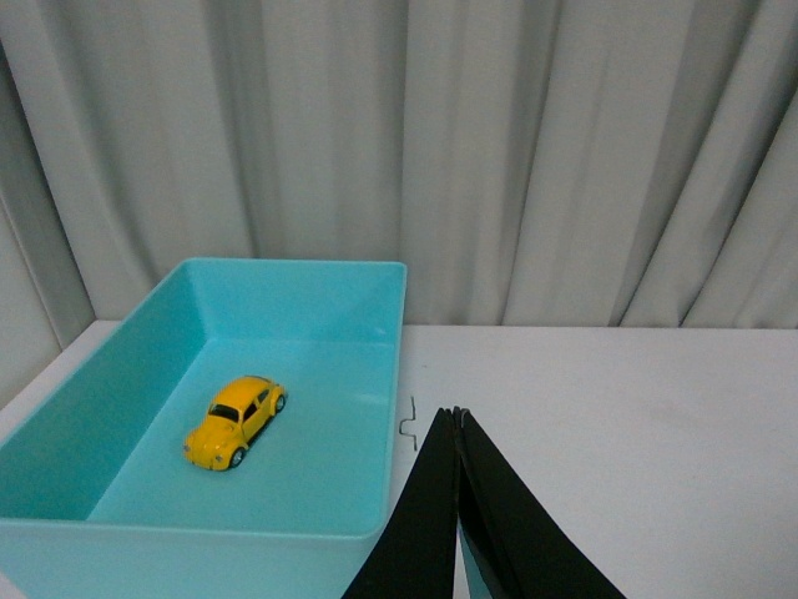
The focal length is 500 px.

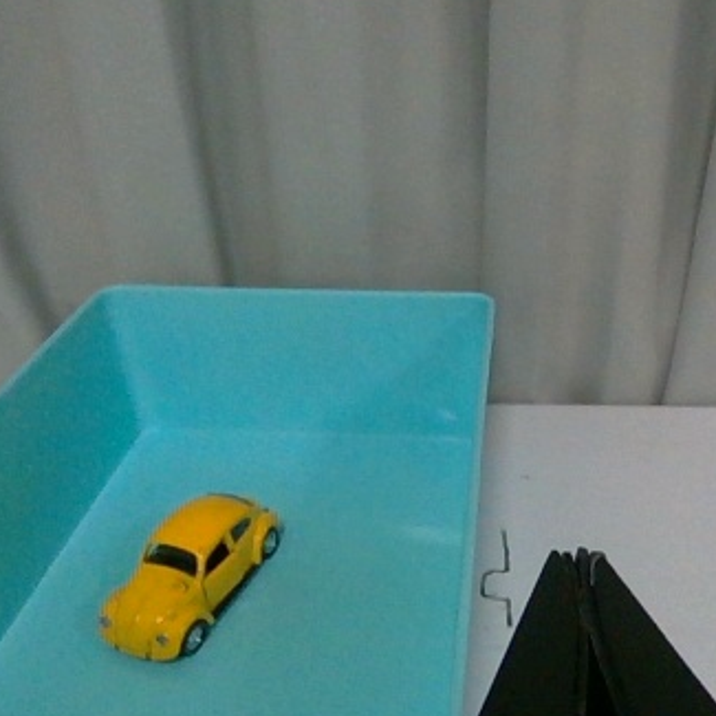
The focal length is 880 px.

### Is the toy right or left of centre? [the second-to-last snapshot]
left

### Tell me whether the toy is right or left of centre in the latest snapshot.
left

